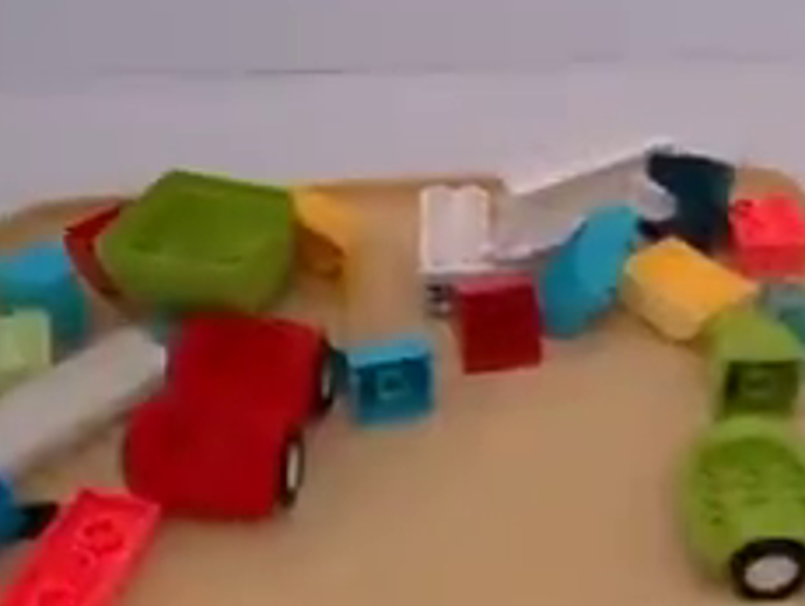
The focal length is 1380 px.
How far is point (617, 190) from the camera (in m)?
0.61
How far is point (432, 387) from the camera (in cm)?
54.9
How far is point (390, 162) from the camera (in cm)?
68.9
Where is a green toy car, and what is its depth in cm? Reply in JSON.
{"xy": [778, 516], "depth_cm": 45.8}
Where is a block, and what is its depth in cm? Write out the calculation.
Position in the image: (677, 288)
Edges: (628, 260), (718, 314)
Apparent span = √((718 - 628)² + (314 - 260)²) = 105 px
Physical span ≈ 4.5 cm
Depth = focal length × physical span / apparent span = 1380 × 4.5 / 105 = 59.1 cm
